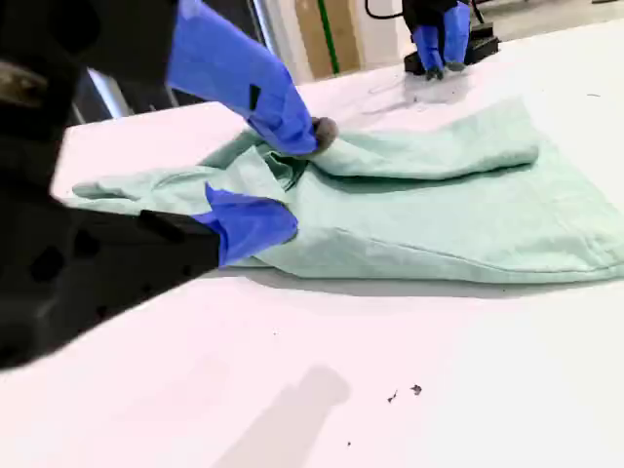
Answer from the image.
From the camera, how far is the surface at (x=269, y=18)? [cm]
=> about 189.7 centimetres
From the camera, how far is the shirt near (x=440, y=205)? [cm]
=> about 18.9 centimetres
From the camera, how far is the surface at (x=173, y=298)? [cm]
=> about 18.7 centimetres
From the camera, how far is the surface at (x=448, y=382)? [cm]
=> about 11.4 centimetres
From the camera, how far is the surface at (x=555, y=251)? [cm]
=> about 14.3 centimetres
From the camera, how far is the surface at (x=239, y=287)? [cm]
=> about 18.3 centimetres
